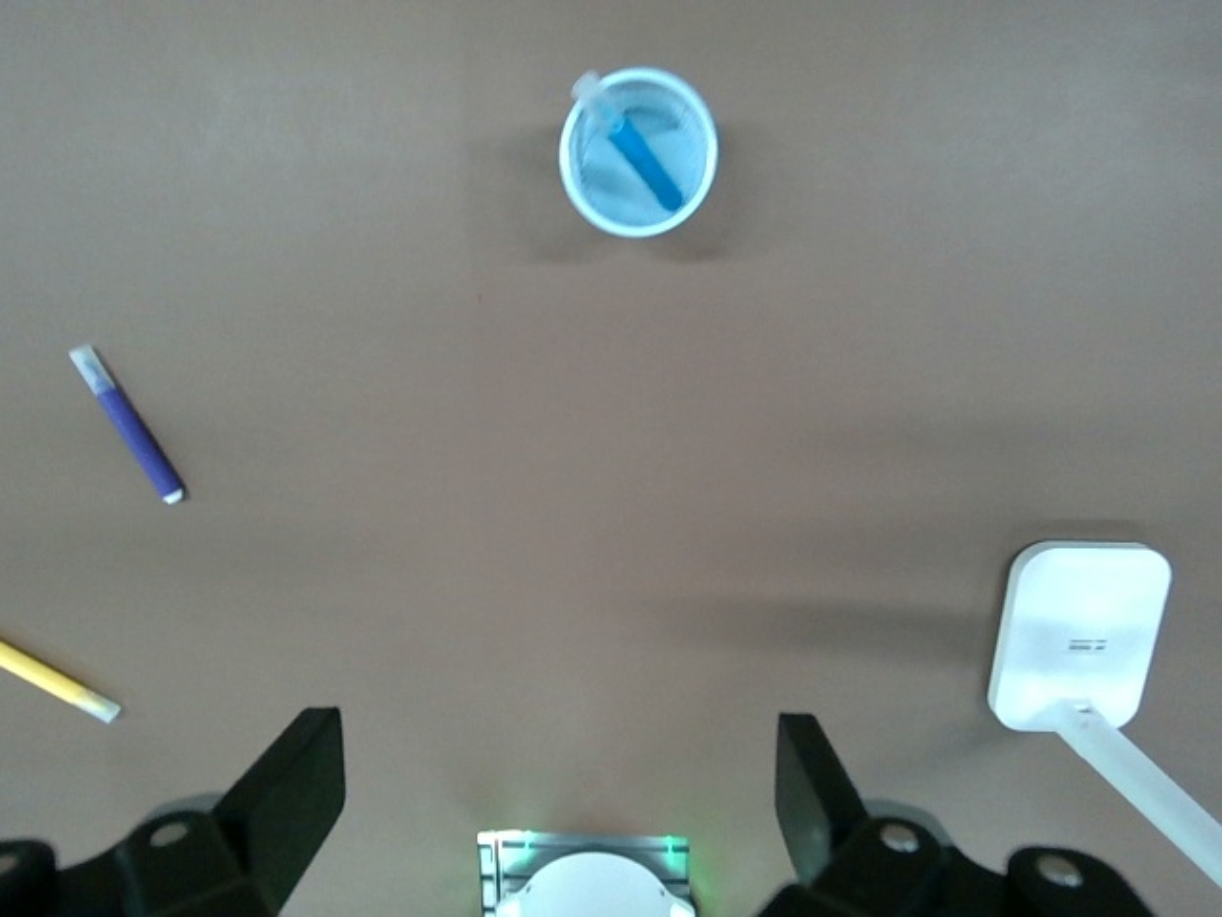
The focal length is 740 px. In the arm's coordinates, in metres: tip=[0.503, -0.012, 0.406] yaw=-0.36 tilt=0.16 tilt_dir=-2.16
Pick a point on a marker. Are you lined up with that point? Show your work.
Marker: at (650, 165)
Spot straight below the gripper: (614, 395)
Gap right in the picture ~ 0.025 m
Gap up in the picture ~ 0.156 m
Picture right, in the arm's axes = (cos(yaw), sin(yaw)) = (cos(-0.36), sin(-0.36)) = (0.936, -0.352)
Picture up, in the arm's axes = (-sin(yaw), cos(yaw)) = (0.352, 0.936)
Move = gap right * picture right + gap up * picture up = 0.025 * (0.936, -0.352) + 0.156 * (0.352, 0.936) = (0.078, 0.137) m
New position = tip + move = (0.503, -0.012) + (0.078, 0.137) = (0.581, 0.125) m
Distance to move = sqrt(0.078**2 + 0.137**2) = 0.158 m
Lined up (within 0.02 m)? 0.158 >= 0.02, so no
